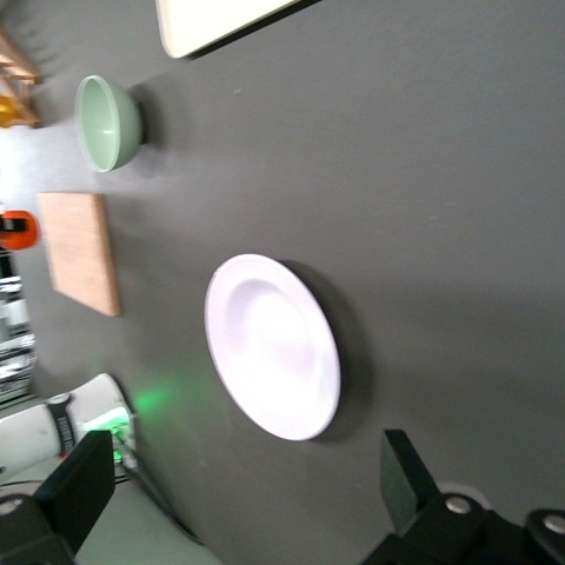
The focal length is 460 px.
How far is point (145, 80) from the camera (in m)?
0.638
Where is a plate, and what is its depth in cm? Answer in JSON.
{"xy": [273, 347], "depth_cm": 54.6}
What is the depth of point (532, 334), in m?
0.333
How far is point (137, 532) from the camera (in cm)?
89.1
